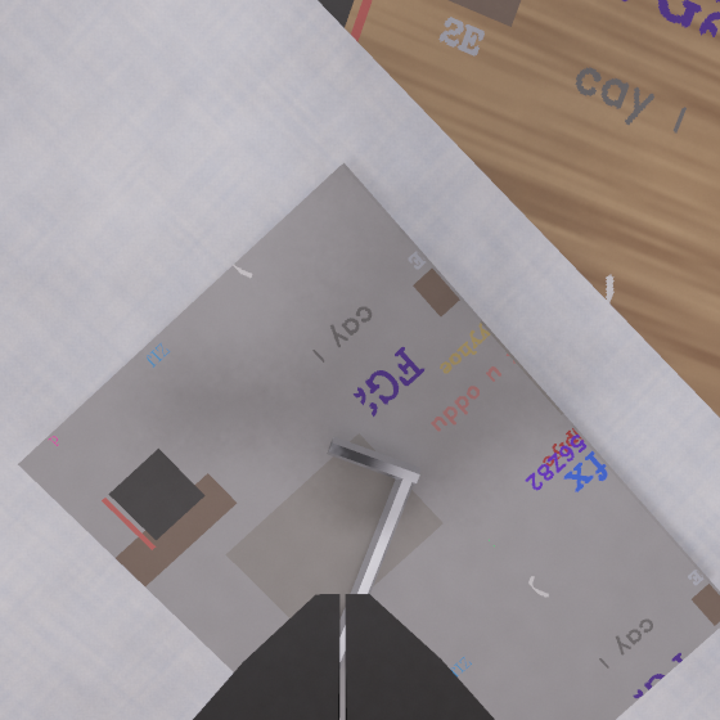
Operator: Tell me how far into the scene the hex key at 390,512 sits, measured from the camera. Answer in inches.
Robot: 5.8
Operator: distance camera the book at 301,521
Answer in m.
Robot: 0.152
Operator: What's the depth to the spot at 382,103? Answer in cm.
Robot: 15.7
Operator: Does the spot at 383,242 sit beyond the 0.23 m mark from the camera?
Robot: no
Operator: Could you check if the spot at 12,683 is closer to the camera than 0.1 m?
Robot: no
